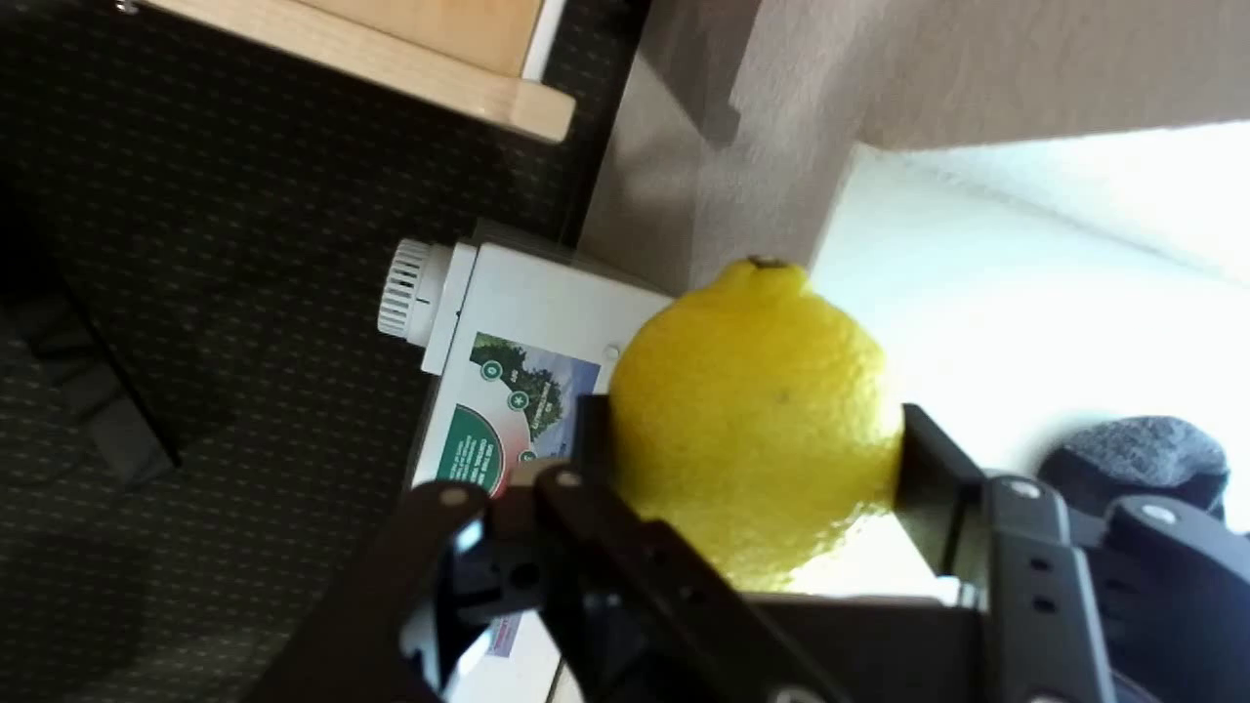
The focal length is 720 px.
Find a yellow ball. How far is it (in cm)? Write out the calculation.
Pixel: (757, 414)
Edge pixels: (663, 309), (843, 539)
Apparent span = √((843 − 663)² + (539 − 309)²) = 292 px
Real span ≈ 6.0 cm
Depth = focal length × real span / apparent span = 720 × 6.0 / 292 = 14.8 cm
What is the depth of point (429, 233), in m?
0.966
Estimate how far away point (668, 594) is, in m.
0.087
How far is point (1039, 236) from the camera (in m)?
0.270
